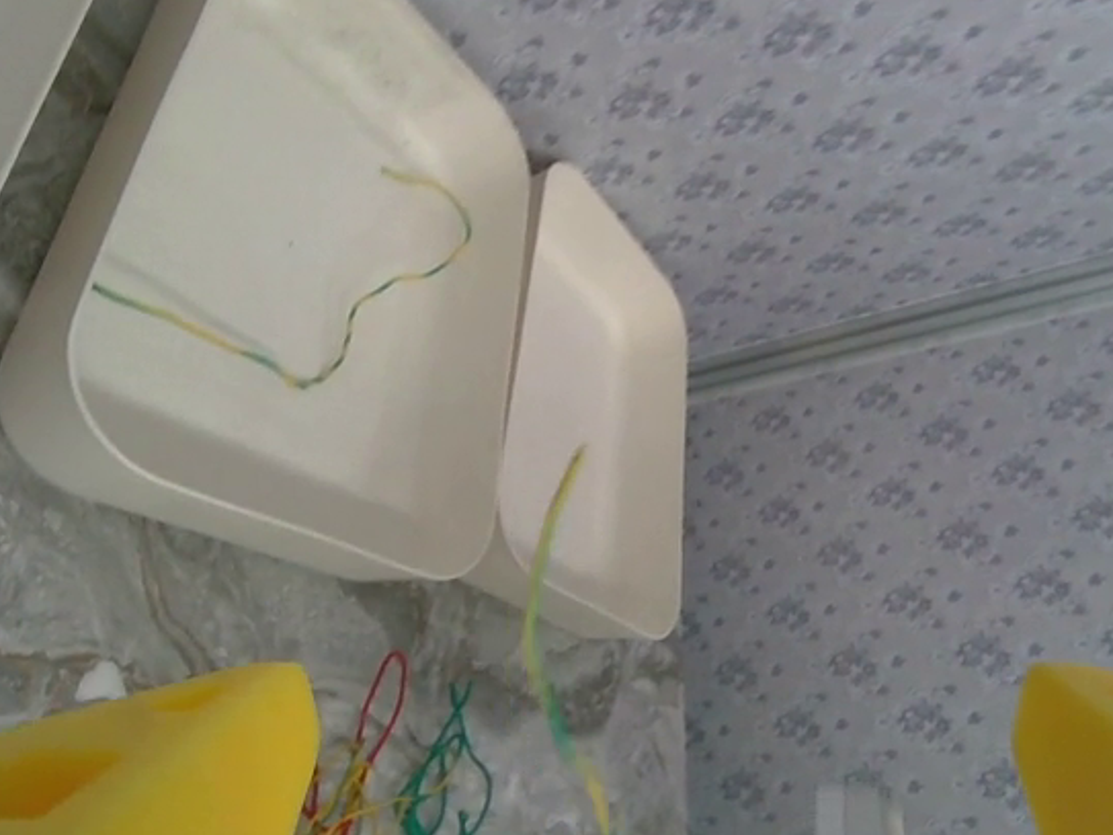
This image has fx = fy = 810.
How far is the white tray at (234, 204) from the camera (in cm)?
47.3
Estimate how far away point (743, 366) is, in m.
0.999
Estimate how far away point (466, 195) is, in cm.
61.8
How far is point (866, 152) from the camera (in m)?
0.683
